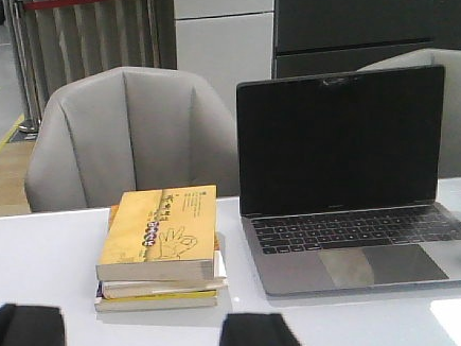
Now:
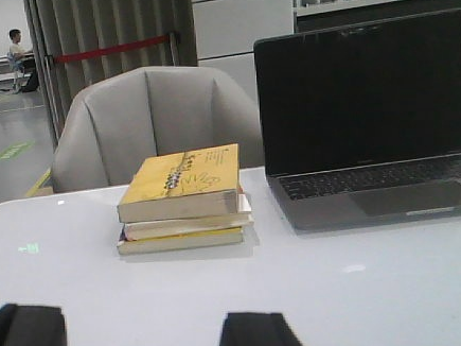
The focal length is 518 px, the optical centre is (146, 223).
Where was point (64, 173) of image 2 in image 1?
[38, 182]
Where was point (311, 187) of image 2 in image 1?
[283, 237]
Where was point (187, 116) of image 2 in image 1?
[164, 123]
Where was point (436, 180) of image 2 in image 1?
[400, 241]
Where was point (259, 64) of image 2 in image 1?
[239, 106]
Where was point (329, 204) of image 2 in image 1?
[299, 263]
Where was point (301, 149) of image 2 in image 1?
[276, 191]
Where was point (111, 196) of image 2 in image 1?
[88, 224]
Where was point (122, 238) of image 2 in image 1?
[99, 294]
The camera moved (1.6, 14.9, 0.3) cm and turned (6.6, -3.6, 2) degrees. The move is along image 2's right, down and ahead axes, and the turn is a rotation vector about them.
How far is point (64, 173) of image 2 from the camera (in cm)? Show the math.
Match in image 1: (38, 182)
Lens distortion: small
With the camera's turn undone = (38, 182) rotated by (-6.6, 3.6, -2) degrees = (71, 245)
Disparity in y = 245 − 173 = 72 px
Pixels from centre = 245 − 223 = 22 px
Depth = (focal length × move down − pixels from centre × move ahead) / disparity = (518 × 14.9 − 22 × 0.3) / 72 = (7718.2 − 6.6) / 72 = 7711.6 / 72 = 107.1 cm
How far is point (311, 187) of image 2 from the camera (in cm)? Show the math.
Match in image 1: (283, 237)
Lens distortion: small
With the camera's turn undone = (283, 237) rotated by (-6.6, 3.6, -2) degrees = (321, 292)
Disparity in y = 292 − 187 = 105 px
Pixels from centre = 292 − 223 = 69 px
Depth = (focal length × move down − pixels from centre × move ahead) / disparity = (518 × 14.9 − 69 × 0.3) / 105 = (7718.2 − 20.7) / 105 = 7697.5 / 105 = 73.3 cm
